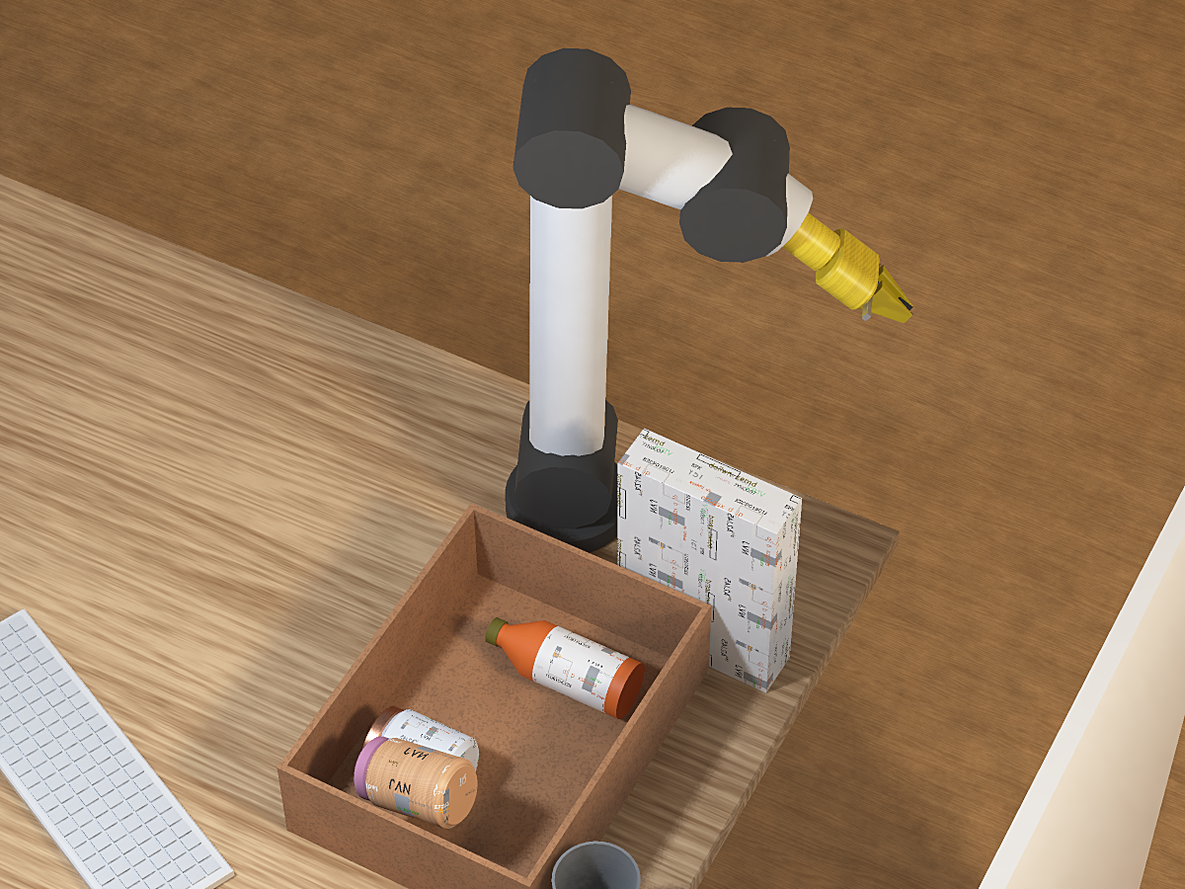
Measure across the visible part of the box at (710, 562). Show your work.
Physical size ≈ 20.6 cm
Endpoints: (617, 522), (793, 599)
Size in the image = √((793 - 617)² + (599 - 522)²) = 192 px
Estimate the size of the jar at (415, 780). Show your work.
Physical size ≈ 12.7 cm
Endpoints: (357, 762), (474, 799)
Size in the image = √((474 - 357)² + (799 - 762)²) = 123 px
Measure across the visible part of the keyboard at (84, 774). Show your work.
Physical size ≈ 13.1 cm
Endpoints: (34, 815), (129, 739)
Size in the image = √((129 - 34)² + (815 - 739)²) = 122 px
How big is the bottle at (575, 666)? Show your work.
Physical size ≈ 18.2 cm
Endpoints: (488, 627), (637, 694)
Size in the image = √((637 - 488)² + (694 - 627)²) = 163 px
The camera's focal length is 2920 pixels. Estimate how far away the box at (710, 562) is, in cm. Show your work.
Distance from the camera = focal length · physical size / size in the image = 2920 · 20.6 / 192 = 313.3 cm
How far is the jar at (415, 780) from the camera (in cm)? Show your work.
Distance from the camera = focal length · physical size / size in the image = 2920 · 12.7 / 123 = 301.5 cm
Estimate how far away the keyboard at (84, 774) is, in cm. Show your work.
Distance from the camera = focal length · physical size / size in the image = 2920 · 13.1 / 122 = 313.5 cm
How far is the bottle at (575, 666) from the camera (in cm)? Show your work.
Distance from the camera = focal length · physical size / size in the image = 2920 · 18.2 / 163 = 326.0 cm
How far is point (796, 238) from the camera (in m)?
3.03
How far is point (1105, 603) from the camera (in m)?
4.48
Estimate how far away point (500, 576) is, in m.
3.31
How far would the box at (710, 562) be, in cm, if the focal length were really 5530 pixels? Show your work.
Distance from the camera = focal length · physical size / size in the image = 5530 · 20.6 / 192 = 593.3 cm
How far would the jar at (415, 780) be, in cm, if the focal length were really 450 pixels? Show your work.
Distance from the camera = focal length · physical size / size in the image = 450 · 12.7 / 123 = 46.5 cm
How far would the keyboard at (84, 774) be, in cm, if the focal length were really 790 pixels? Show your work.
Distance from the camera = focal length · physical size / size in the image = 790 · 13.1 / 122 = 84.8 cm
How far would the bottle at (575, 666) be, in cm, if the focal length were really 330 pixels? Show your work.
Distance from the camera = focal length · physical size / size in the image = 330 · 18.2 / 163 = 36.8 cm
